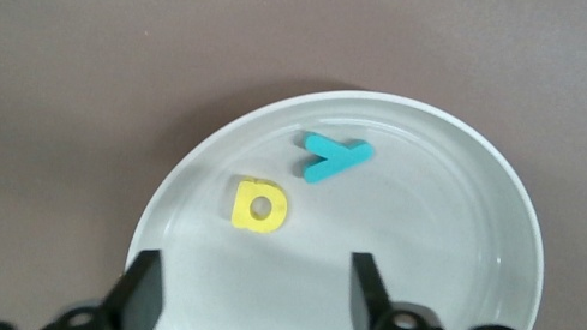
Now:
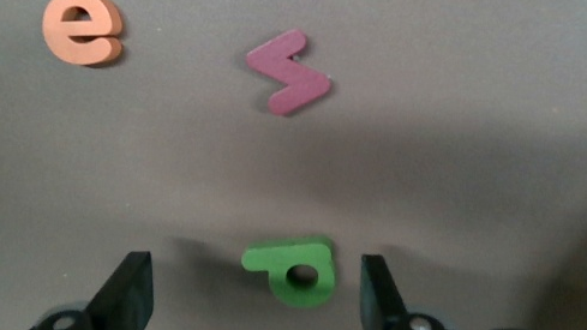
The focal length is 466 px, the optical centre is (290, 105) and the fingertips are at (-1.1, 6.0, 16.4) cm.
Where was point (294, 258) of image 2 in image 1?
out of view
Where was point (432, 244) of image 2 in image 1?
[46, 119]
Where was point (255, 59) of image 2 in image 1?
out of view
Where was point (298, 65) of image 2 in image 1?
out of view
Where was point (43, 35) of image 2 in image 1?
out of view
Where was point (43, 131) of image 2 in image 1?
out of view
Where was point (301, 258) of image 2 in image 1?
out of view
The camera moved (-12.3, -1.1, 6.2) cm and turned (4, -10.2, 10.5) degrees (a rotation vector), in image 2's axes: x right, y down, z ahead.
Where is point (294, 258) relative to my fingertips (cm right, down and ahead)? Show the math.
Same point in image 1: out of view, so can't triangulate
Depth by eye ≈ 16.7 cm
Right of the camera = (x − centre x) × depth / focal length = (294 − 290) × 16.7 / 466 = 0.1 cm
Down from the camera = (y − centre y) × depth / focal length = (258 − 105) × 16.7 / 466 = 5.5 cm
From the fingertips = (right, down, depth) − fingertips = (0.1, 5.5, 16.7) − (-1.1, 6.0, 16.4) = (1.2, -0.5, 0.3) cm
Between the fingers? yes
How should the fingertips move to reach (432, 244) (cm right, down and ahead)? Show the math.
Same point in image 1: (46, 119)
Lens distortion: small
Corrected for the turn = (46, 119) rotated by (-4, 10.2, -10.5) degrees = (151, 184)
Disparity in x = 151 − 432 = -281 px
Pixels from centre = 151 − 290 = -139 px
Depth = (focal length × move right − pixels from centre × move ahead) / disparity = (466 × (-12.3) − (-139) × 6.2) / (-281) = (-5731.8 − (-861.8)) / (-281) = -4870 / (-281) = 17.3 cm
Right of the camera = (x − centre x) × depth / focal length = (432 − 290) × 17.3 / 466 = 5.3 cm
Down from the camera = (y − centre y) × depth / focal length = (244 − 105) × 17.3 / 466 = 5.2 cm
From the fingertips = (right, down, depth) − fingertips = (5.3, 5.2, 17.3) − (-1.1, 6.0, 16.4) = (6.4, -0.8, 0.9) cm
Between the fingers? no
